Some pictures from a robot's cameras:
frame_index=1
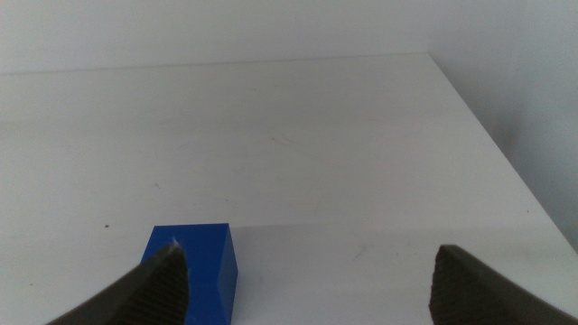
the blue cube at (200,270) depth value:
0.250 metres
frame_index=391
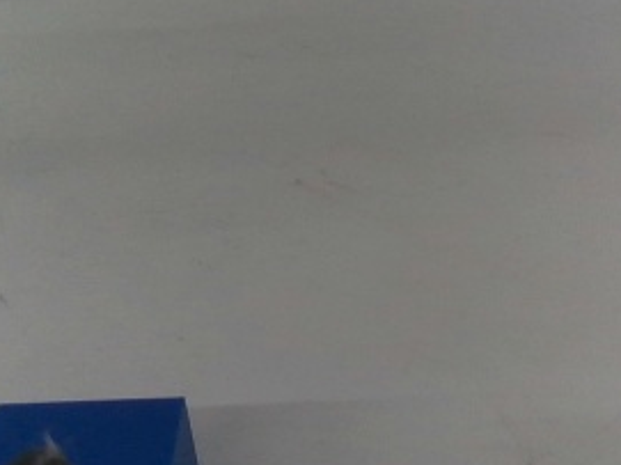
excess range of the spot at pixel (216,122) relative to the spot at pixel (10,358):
0.124 metres
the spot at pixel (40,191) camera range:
0.463 metres
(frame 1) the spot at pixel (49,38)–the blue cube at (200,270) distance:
0.523 metres
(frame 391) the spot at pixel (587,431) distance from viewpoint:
0.333 metres
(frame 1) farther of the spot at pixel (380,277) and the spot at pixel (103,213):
the spot at pixel (103,213)
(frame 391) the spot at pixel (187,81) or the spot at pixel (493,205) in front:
the spot at pixel (493,205)
